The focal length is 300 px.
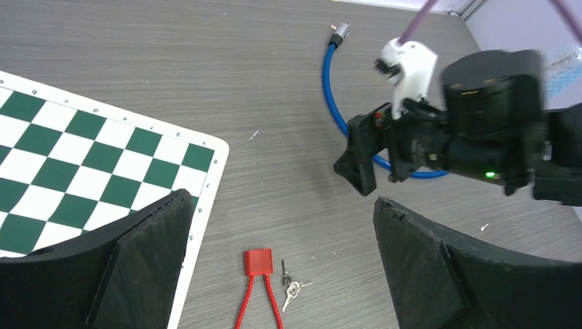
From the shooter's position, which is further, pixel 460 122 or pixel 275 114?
pixel 275 114

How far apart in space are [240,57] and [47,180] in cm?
33.2

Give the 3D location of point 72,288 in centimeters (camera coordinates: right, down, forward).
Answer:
(-4.7, 2.6, 6.3)

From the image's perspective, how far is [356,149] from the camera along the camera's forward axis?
0.335 meters

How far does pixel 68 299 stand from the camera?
62 mm

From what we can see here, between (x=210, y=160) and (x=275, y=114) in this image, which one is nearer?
(x=210, y=160)

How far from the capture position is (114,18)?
1.527 feet

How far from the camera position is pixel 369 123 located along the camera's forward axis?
32.3 cm

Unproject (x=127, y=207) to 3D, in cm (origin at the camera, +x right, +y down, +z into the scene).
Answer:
(-20.1, 5.2, 36.3)

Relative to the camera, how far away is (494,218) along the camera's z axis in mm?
555

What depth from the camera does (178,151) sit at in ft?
1.350

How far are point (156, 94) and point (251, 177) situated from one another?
18.7 cm

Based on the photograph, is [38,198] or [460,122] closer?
[460,122]

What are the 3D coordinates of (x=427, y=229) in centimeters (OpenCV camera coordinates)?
(4.3, 2.0, 9.2)

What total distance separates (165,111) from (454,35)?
750 millimetres

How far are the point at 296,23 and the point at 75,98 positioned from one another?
0.413 m

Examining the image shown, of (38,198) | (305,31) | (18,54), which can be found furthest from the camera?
(305,31)

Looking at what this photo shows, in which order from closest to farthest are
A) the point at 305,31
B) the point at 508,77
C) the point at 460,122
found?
1. the point at 508,77
2. the point at 460,122
3. the point at 305,31

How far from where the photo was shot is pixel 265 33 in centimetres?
55.7

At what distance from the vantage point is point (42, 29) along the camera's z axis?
0.420 m

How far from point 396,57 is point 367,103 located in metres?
0.276

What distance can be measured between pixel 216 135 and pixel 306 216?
0.589ft

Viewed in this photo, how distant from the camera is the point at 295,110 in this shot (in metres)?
0.507
